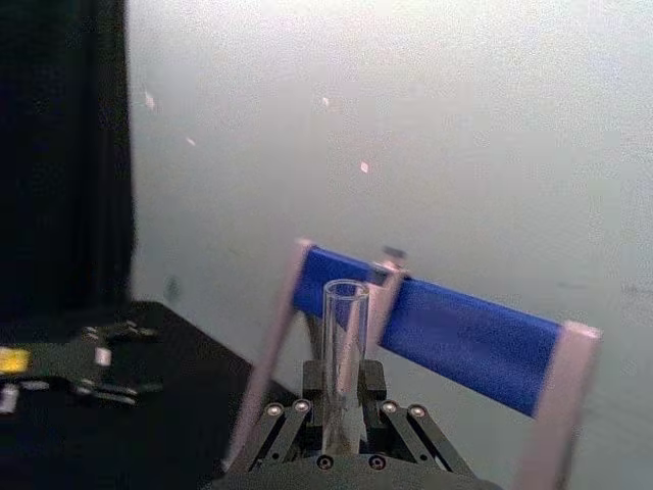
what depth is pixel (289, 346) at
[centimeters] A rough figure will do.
Around 65 centimeters
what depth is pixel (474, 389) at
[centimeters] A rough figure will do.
Around 31 centimeters
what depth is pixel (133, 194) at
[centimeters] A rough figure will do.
Around 97 centimeters
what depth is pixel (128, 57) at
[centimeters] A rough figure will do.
Around 93 centimeters
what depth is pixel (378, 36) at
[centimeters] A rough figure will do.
Around 49 centimeters
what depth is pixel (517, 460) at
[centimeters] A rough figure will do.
Around 42 centimeters
